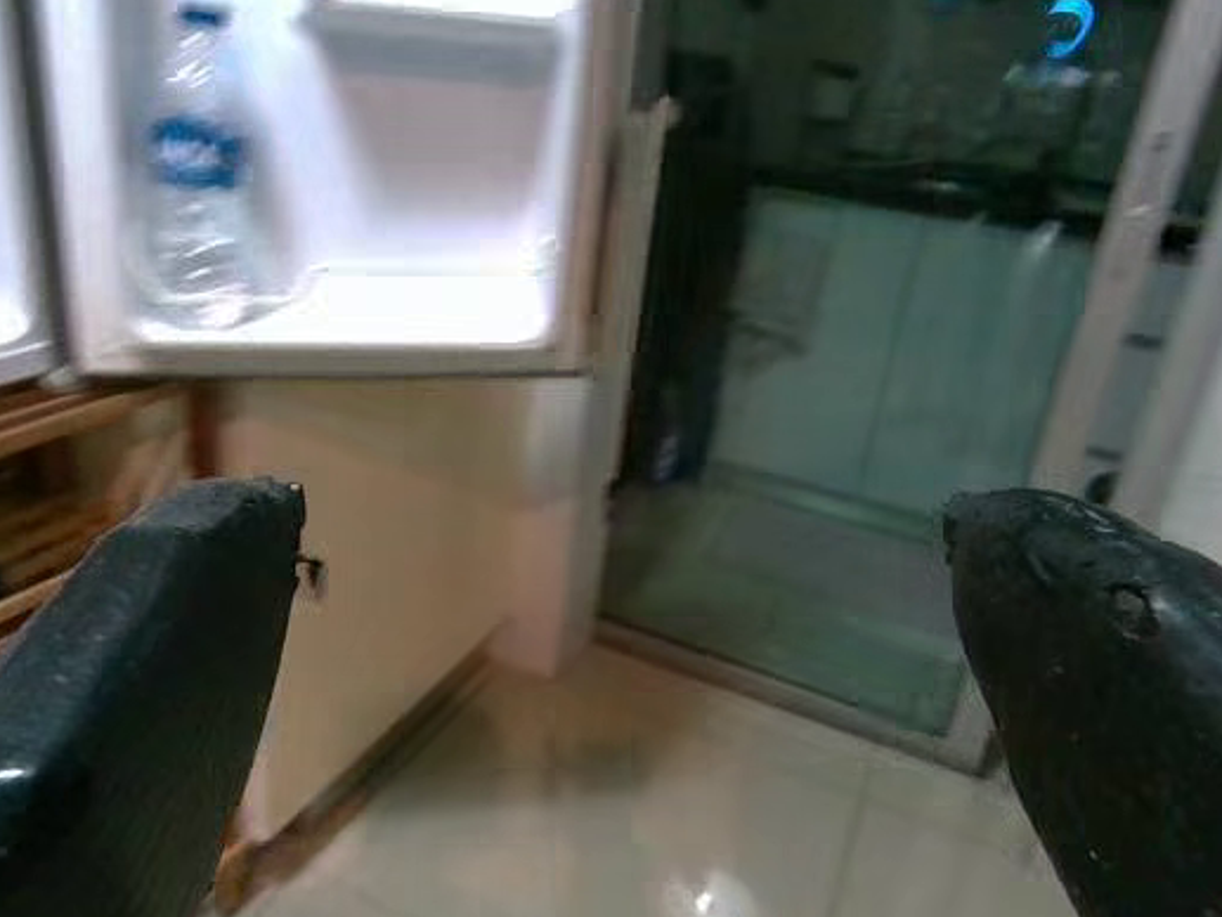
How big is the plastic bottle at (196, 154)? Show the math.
True size ≈ 20.6 cm
Opposite edges: (196, 5), (196, 327)
Size in pixels = 327 − 5 = 322 px
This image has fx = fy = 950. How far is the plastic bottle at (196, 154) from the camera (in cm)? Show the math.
Distance from the camera = focal length × true size ÷ size in pixels = 950 × 20.6 ÷ 322 = 60.8 cm
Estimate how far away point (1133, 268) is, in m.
1.019
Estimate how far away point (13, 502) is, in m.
0.756
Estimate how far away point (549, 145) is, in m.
0.708
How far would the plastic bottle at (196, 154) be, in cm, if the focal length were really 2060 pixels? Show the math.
Distance from the camera = focal length × true size ÷ size in pixels = 2060 × 20.6 ÷ 322 = 131.8 cm
